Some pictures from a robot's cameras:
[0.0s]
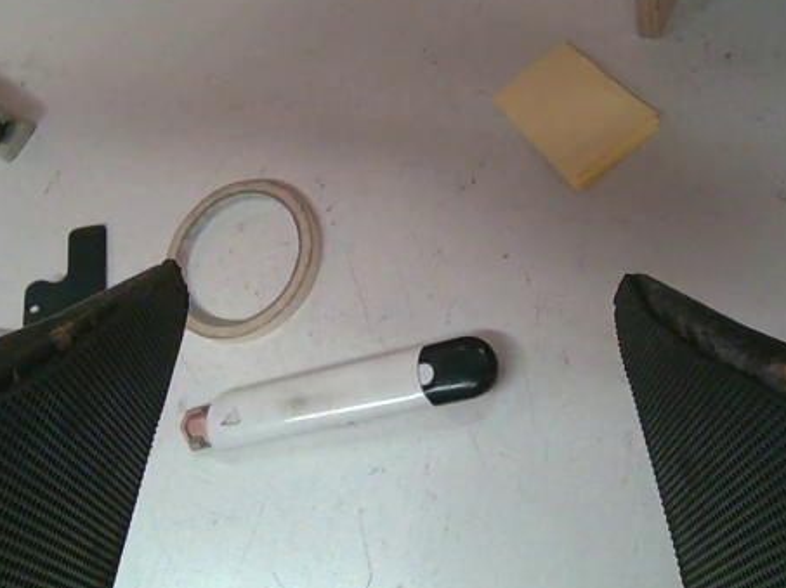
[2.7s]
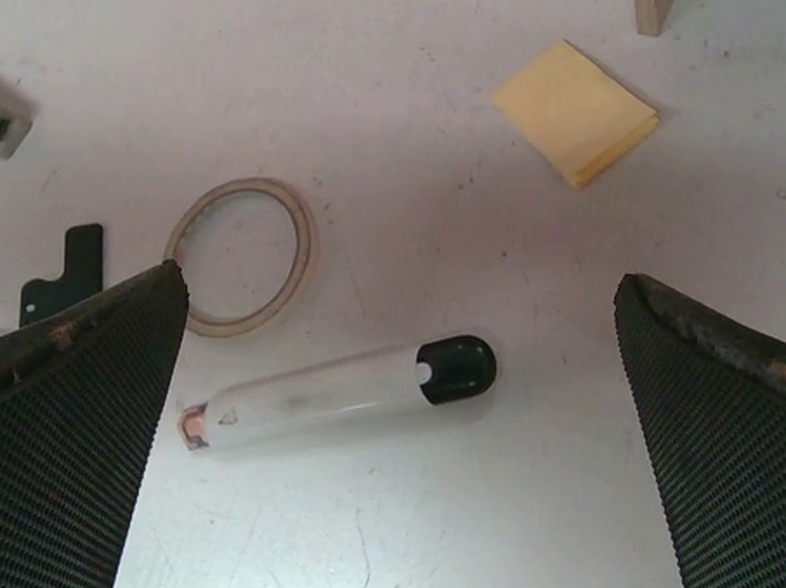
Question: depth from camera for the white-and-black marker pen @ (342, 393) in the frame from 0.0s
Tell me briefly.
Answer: 31.7 cm, roughly.

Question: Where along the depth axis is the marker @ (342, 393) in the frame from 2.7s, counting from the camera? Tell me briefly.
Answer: 31.5 cm or so.

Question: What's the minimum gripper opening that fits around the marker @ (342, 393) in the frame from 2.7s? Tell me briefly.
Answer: roughly 2.6 cm

